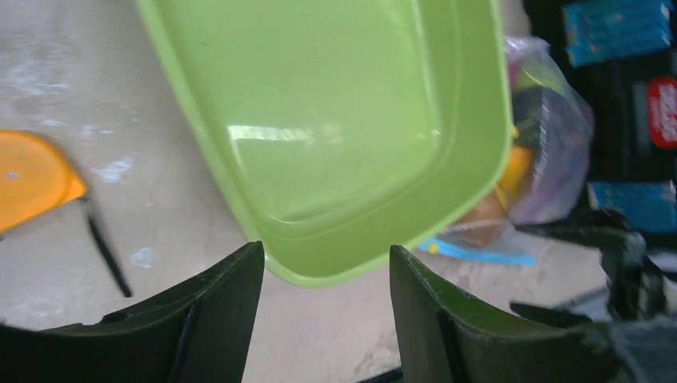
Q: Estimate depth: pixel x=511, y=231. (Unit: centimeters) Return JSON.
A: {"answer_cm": 40.8}
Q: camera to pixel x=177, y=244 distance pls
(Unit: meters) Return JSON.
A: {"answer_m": 0.277}
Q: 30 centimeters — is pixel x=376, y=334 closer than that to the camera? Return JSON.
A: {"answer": false}
